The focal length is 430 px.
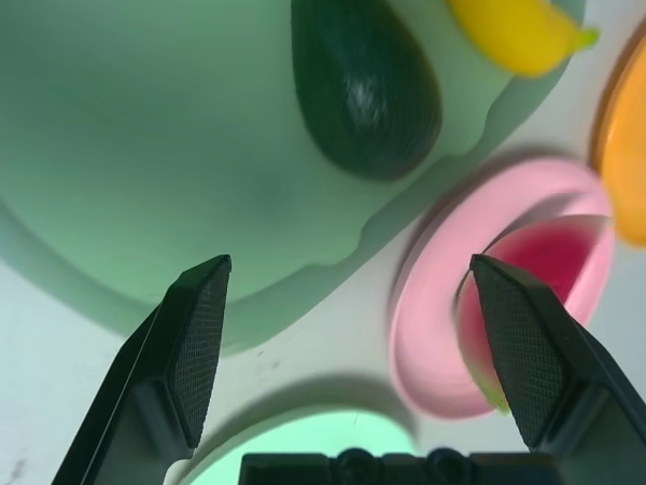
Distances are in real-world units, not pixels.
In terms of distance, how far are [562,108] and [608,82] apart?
0.128 feet

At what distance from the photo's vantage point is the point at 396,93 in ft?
0.544

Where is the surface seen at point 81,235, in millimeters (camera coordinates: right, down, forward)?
(-106, -3, 183)

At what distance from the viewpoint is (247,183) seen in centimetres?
20.4

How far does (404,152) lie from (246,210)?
8.1 cm

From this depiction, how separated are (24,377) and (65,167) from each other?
0.344ft

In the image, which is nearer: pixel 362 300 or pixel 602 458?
pixel 602 458

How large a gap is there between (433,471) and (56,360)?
0.201 meters

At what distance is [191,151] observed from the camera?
0.188 meters

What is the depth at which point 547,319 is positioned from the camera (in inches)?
3.59

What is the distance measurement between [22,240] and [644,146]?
0.389 meters

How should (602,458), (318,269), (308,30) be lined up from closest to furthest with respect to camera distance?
(602,458) < (308,30) < (318,269)

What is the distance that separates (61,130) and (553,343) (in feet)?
0.599

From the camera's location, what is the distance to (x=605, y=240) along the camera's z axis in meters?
0.297

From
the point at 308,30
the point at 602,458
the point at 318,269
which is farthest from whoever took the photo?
the point at 318,269

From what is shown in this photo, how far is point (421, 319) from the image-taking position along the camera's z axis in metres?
0.273

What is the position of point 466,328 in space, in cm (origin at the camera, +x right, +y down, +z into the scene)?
(8.9, 5.3, 26.2)

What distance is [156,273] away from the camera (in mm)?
202

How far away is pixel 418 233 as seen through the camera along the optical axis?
0.840ft

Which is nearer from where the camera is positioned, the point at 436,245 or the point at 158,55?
the point at 158,55

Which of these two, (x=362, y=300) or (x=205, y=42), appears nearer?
(x=205, y=42)

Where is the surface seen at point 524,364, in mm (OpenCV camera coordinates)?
(46, 28, 97)

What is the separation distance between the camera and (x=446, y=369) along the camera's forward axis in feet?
0.985
